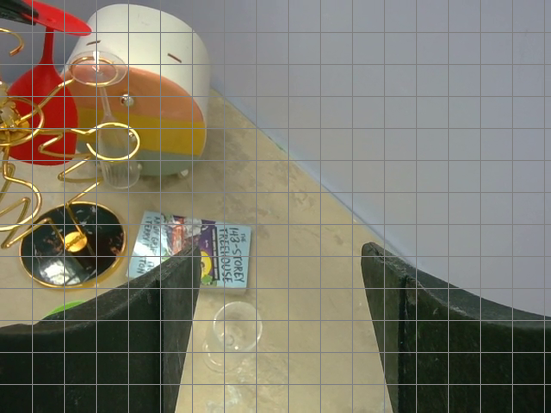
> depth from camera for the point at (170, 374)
approximately 11.0 cm
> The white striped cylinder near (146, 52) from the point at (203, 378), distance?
approximately 49.8 cm
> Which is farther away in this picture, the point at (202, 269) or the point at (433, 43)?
the point at (202, 269)
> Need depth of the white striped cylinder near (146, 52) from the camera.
approximately 49.1 cm
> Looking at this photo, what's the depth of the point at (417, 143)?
approximately 58.7 cm
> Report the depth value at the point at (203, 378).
approximately 51.9 cm
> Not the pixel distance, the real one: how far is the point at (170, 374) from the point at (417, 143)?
approximately 57.7 cm
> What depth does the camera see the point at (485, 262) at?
approximately 62.1 cm
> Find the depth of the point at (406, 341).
approximately 9.6 cm
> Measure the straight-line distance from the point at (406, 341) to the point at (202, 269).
approximately 52.1 cm
